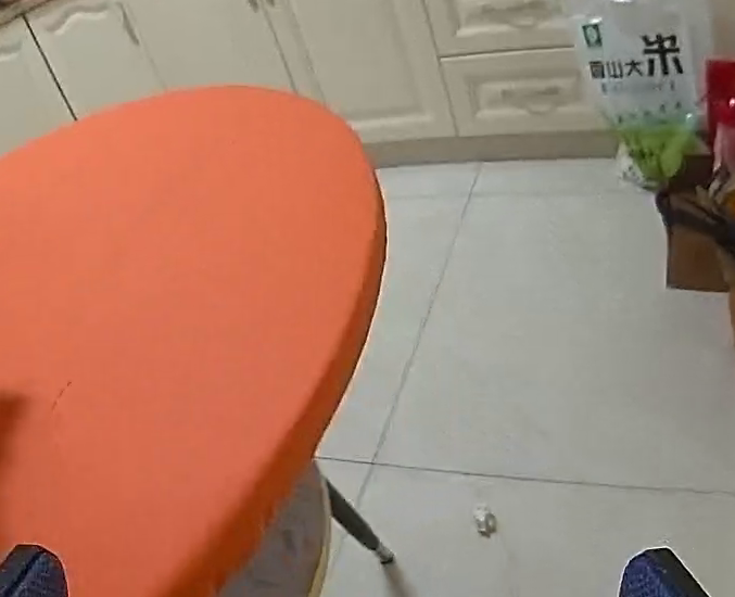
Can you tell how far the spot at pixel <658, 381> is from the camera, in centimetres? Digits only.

104.0

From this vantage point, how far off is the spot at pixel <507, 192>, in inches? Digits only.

61.2

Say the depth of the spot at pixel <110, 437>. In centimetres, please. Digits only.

22.0

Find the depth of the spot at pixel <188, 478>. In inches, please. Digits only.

7.8

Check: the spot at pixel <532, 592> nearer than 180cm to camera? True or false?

True.

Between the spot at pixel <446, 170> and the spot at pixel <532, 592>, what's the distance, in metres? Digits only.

1.132

